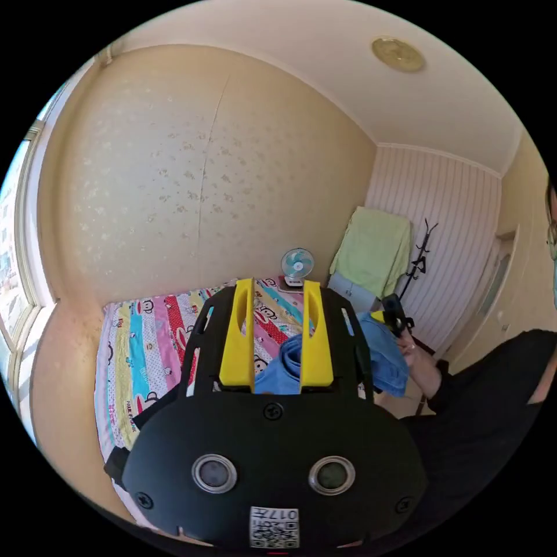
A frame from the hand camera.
the coat rack at (x=419, y=261) observed depth (m)	1.85
the small fan at (x=297, y=266) width (m)	0.33
the green cloth at (x=375, y=247)/the striped cartoon bedsheet at (x=145, y=353) farther from lens	green cloth
lens-to-small fan at (x=297, y=266) distance (m)	1.75
